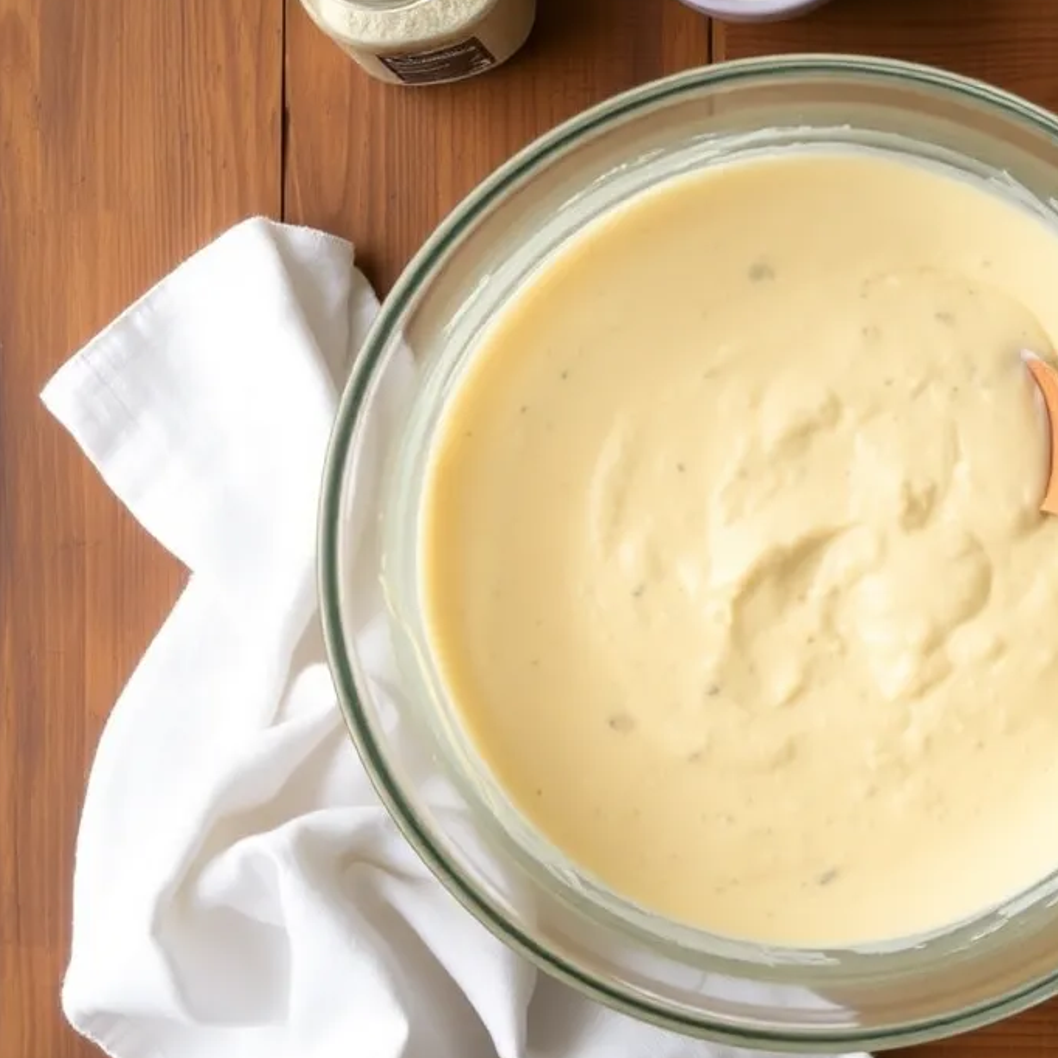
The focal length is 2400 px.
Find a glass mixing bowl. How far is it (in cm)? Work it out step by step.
Location: (441, 748)
Endpoints: (774, 1041), (821, 56)
Size in pixels = √((821 − 774)² + (1041 − 56)²) = 986 px
Actual size ≈ 26.4 cm
Depth = focal length × actual size ÷ size in pixels = 2400 × 26.4 ÷ 986 = 64.3 cm
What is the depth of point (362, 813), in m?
0.683
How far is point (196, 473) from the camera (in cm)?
69.5
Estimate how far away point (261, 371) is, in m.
0.690
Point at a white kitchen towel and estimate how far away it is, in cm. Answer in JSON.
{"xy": [306, 872], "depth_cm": 67.9}
